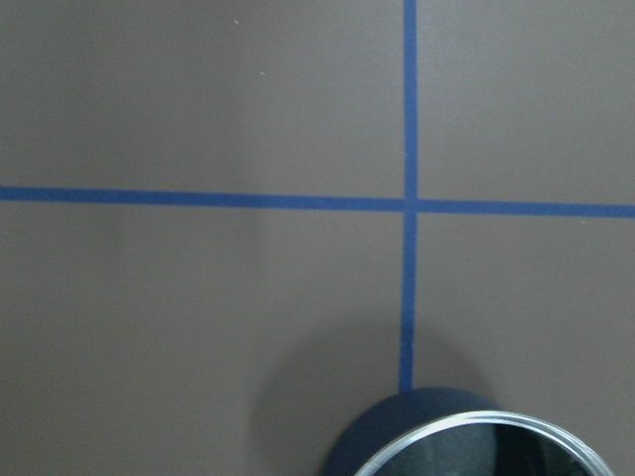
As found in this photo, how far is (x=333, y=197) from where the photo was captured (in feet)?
1.09

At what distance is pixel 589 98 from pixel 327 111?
0.668 feet

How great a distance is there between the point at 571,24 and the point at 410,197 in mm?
190

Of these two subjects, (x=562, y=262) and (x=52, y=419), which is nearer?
(x=52, y=419)

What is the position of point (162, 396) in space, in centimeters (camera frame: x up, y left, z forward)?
(-10.7, 10.7, 31.6)

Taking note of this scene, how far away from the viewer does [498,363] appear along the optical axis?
336 millimetres

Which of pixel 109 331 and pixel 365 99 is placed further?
pixel 365 99

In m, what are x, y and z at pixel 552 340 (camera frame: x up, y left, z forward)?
(-0.075, -0.174, 0.341)

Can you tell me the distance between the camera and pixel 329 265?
331 millimetres

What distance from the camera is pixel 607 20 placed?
360mm

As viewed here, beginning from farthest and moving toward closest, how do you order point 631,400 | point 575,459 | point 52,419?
point 631,400, point 52,419, point 575,459

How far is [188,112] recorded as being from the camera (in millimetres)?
329

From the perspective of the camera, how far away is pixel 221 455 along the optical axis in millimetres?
317

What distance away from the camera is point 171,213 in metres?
0.32

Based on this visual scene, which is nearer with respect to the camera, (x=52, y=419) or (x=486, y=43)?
(x=52, y=419)

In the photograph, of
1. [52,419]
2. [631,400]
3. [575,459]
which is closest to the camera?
[575,459]

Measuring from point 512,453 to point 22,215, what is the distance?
37.7cm

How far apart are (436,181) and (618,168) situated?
5.70 inches

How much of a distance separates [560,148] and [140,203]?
0.31m

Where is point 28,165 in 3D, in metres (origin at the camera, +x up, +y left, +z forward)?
(0.052, 0.200, 0.318)

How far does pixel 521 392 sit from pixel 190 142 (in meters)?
0.30

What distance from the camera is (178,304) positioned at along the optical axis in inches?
12.62

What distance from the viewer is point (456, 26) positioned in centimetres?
34.9
